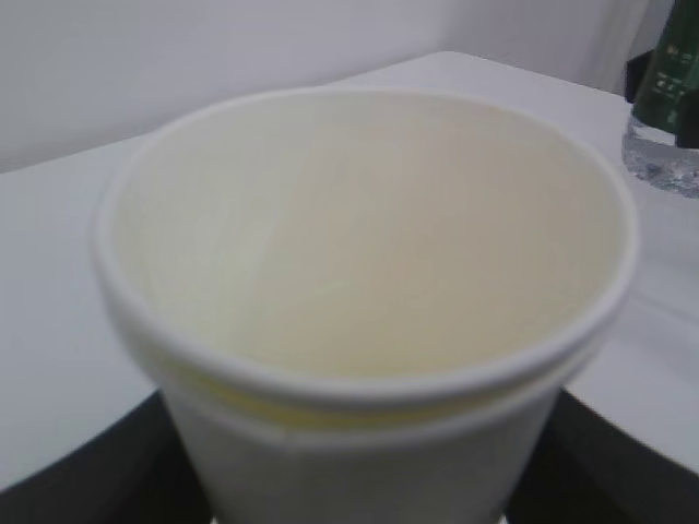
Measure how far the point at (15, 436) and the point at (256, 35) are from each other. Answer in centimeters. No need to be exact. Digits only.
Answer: 40
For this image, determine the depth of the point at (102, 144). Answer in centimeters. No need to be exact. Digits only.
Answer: 43
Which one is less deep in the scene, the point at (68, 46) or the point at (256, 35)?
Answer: point at (68, 46)
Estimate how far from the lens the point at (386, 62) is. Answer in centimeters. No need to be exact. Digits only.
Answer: 66
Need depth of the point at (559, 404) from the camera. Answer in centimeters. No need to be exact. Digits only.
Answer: 9
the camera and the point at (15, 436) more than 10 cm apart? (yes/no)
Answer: Yes.
